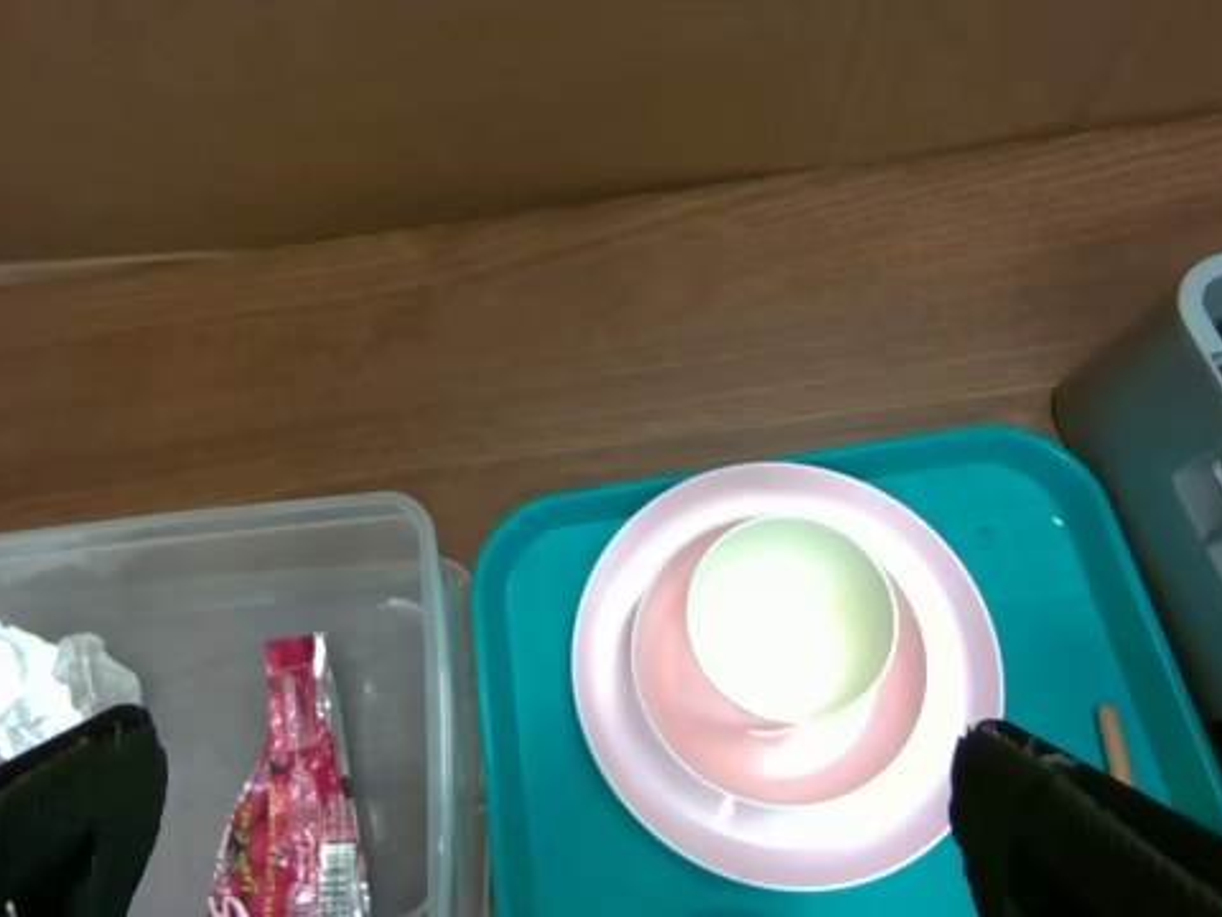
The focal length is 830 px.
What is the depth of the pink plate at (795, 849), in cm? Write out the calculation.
Physical size ≈ 18.3 cm
Edges: (695, 860), (869, 486)
Size in pixels = √((869 − 695)² + (860 − 486)²) = 412 px
Depth = focal length × physical size / size in pixels = 830 × 18.3 / 412 = 36.9 cm
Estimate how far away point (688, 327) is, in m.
0.464
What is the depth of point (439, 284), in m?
0.497
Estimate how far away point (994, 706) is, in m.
0.347
